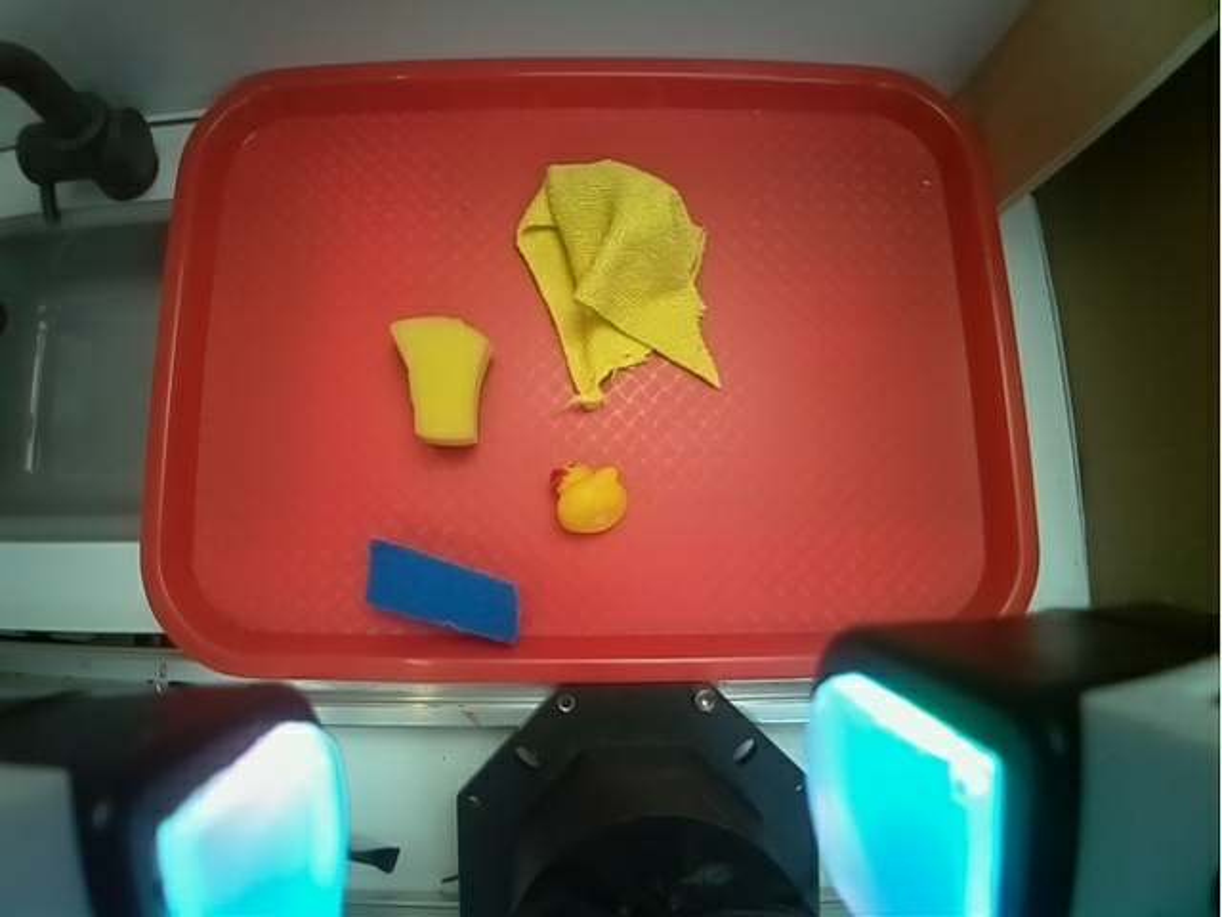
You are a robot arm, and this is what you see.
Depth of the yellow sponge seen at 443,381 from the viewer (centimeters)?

28.3 cm

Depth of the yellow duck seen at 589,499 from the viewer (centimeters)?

27.9 cm

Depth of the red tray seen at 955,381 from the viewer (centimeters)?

30.6 cm

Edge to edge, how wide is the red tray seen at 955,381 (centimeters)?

40.9 cm

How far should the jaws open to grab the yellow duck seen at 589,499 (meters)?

0.032 m

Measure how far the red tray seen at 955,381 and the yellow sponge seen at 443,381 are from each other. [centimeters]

24.9 cm

